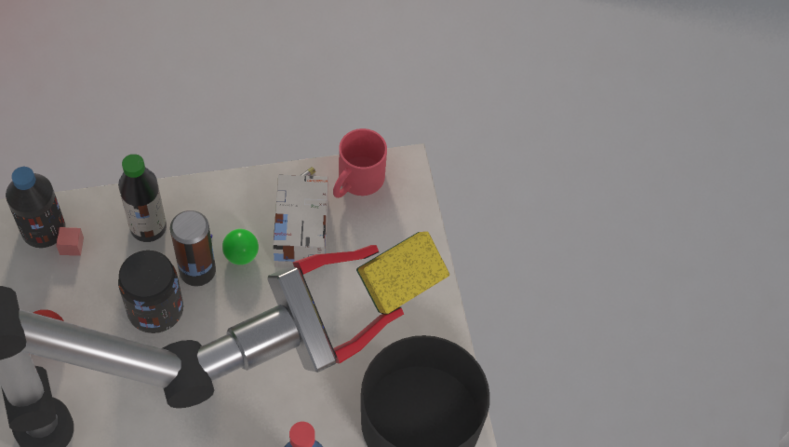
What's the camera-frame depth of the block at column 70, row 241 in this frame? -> ~1.81 m
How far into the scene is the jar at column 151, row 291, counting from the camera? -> ~1.68 m
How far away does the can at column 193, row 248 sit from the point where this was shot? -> ~1.71 m
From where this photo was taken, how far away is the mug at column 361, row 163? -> ~1.93 m
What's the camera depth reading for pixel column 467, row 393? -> ~1.75 m
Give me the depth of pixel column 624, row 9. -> ~3.23 m
